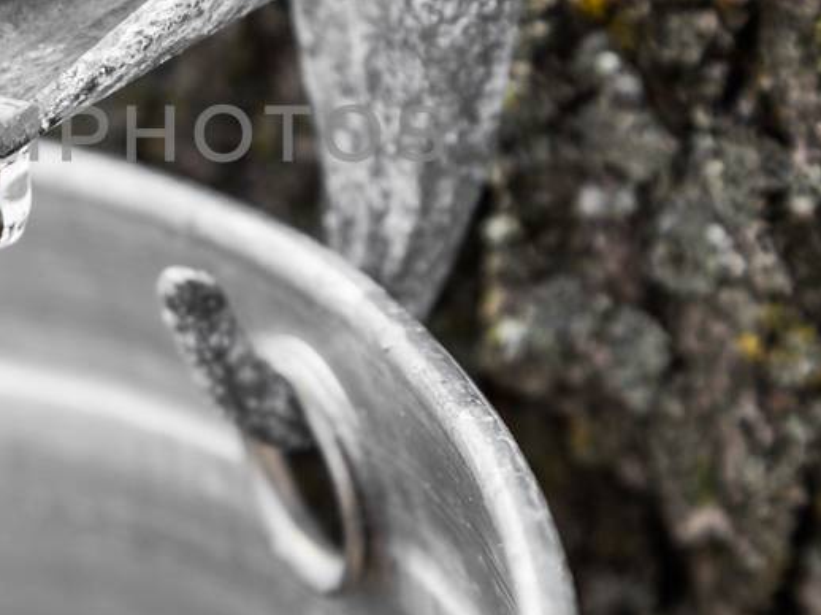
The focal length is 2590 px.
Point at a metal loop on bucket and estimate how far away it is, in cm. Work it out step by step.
Location: (335, 462)
Endpoints: (295, 336), (328, 593)
Span in the image = √((328 - 295)² + (593 - 336)²) = 259 px
Actual span ≈ 2.3 cm
Depth = focal length · actual span / span in the image = 2590 · 2.3 / 259 = 23.0 cm
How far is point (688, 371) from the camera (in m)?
0.274
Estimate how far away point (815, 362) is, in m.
0.261
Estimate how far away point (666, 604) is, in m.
0.291
